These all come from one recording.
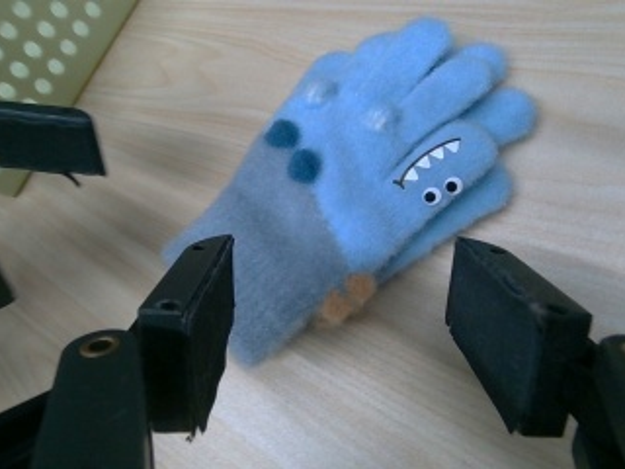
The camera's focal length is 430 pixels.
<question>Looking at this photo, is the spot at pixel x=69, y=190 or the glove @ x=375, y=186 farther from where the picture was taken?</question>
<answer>The spot at pixel x=69, y=190.</answer>
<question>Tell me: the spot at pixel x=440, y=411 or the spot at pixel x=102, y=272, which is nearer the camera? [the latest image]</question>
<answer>The spot at pixel x=440, y=411.</answer>
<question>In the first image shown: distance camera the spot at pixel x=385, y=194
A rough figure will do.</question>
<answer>Roughly 6 inches.</answer>
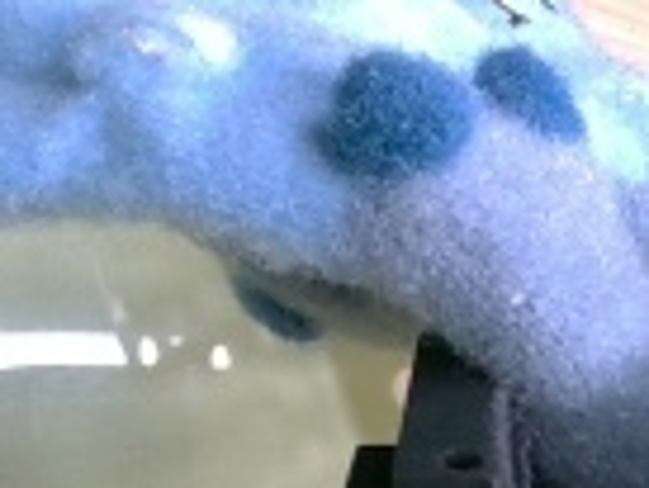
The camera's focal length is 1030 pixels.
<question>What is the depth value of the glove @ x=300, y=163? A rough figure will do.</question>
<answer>Roughly 3 inches.</answer>
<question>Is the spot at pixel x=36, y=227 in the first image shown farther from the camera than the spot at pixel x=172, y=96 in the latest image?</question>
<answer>Yes.</answer>
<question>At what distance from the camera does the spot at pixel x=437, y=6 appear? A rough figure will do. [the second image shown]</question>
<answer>Roughly 4 inches.</answer>
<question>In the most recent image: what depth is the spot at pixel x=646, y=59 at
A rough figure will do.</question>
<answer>Roughly 19 inches.</answer>
